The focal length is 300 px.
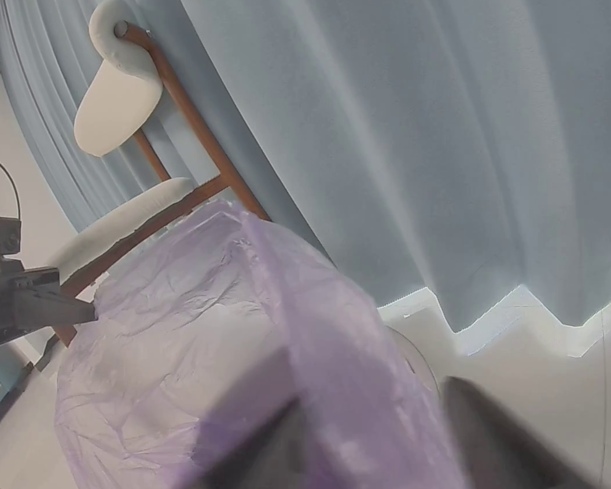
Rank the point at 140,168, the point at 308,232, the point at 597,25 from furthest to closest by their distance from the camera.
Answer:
the point at 140,168, the point at 308,232, the point at 597,25

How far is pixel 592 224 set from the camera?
0.699 ft

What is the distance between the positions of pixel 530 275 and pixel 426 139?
0.828ft

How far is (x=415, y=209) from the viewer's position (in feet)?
1.105

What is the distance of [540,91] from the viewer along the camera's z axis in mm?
175

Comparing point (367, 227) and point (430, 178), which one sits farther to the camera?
point (367, 227)

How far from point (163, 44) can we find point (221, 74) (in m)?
0.181

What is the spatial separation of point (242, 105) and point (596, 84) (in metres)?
0.456

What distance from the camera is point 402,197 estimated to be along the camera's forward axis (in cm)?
33.0

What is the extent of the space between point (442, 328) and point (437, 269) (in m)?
0.177

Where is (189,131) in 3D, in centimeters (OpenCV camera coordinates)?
(-27.9, -25.6, 68.3)

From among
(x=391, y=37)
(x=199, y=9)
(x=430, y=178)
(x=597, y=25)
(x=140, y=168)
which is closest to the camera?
(x=597, y=25)

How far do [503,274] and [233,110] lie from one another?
1.786ft

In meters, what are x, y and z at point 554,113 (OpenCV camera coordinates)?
(0.194, -0.109, 0.175)

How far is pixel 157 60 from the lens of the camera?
48.5 cm

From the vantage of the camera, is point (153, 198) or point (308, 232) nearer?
point (153, 198)

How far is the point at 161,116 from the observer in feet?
2.262

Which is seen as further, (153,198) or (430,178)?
(153,198)

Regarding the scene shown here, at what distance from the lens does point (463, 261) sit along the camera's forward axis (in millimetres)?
368

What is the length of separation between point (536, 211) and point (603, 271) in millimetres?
117

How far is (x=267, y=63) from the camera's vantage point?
413 millimetres

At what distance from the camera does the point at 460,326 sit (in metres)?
0.408

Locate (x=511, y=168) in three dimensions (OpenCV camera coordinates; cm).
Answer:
(22.8, -8.8, 27.9)
